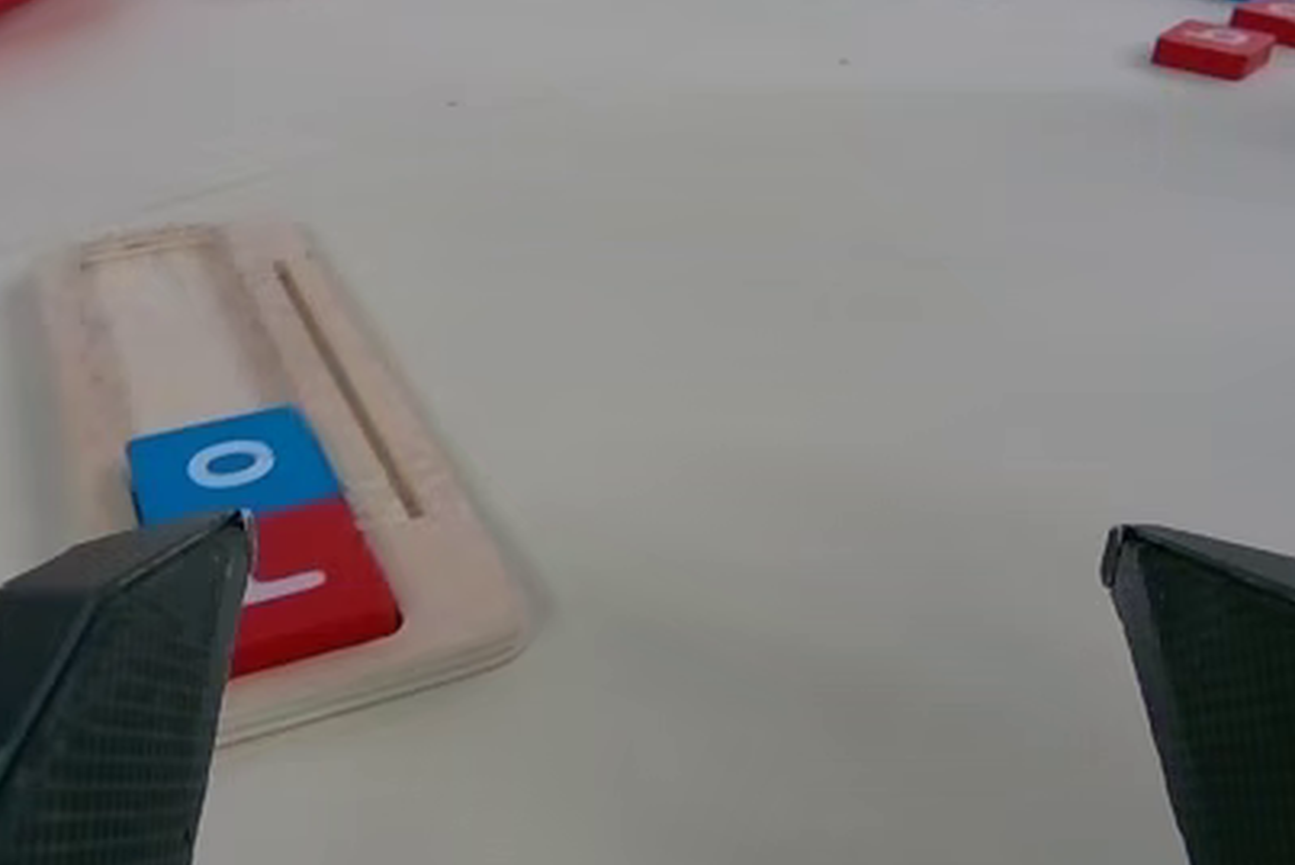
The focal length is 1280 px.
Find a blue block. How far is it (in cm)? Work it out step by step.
Position in the image: (261, 464)
Opposite edges: (132, 490), (320, 449)
Apparent size = sqrt((320 - 132)**2 + (490 - 449)**2) = 192 px
Physical size ~ 3.1 cm
Distance = focal length * physical size / apparent size = 1280 * 3.1 / 192 = 20.7 cm
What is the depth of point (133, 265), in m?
0.289
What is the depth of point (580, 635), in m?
0.190
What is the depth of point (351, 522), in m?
0.202
